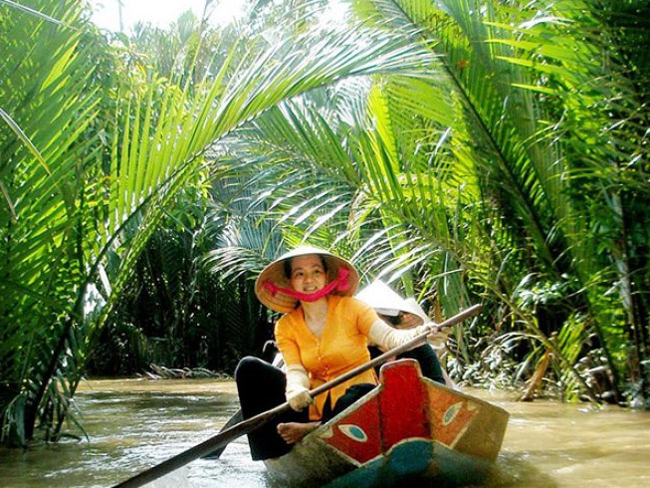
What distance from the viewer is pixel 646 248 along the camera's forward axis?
625cm

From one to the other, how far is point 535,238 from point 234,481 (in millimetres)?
2958

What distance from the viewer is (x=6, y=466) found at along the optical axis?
15.3ft

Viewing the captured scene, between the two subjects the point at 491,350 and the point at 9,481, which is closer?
the point at 9,481

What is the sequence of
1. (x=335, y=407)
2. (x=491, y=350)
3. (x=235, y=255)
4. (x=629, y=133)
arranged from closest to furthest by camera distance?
(x=335, y=407) → (x=629, y=133) → (x=491, y=350) → (x=235, y=255)

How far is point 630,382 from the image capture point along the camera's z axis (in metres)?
6.50

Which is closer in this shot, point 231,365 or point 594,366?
point 594,366

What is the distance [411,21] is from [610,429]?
307 cm

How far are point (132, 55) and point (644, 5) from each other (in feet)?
21.4

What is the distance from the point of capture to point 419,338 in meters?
3.77

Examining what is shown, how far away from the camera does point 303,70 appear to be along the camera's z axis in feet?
15.0

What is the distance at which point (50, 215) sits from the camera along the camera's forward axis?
480 centimetres

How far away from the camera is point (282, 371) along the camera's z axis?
4189 millimetres

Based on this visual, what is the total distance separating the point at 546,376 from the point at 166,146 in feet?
14.8

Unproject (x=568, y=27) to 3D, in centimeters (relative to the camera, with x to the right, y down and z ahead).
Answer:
(144, -128, 561)

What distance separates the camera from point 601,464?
14.4 ft

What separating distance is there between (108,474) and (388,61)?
240 cm

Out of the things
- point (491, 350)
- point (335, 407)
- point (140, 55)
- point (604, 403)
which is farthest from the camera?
point (140, 55)

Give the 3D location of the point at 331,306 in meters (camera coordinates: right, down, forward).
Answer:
(0.03, 0.28, 4.32)

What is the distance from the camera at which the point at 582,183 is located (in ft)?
20.9

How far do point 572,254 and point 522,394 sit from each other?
1.67 m

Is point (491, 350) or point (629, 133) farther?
point (491, 350)

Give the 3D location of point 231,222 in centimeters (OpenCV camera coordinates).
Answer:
(-134, -31, 1378)
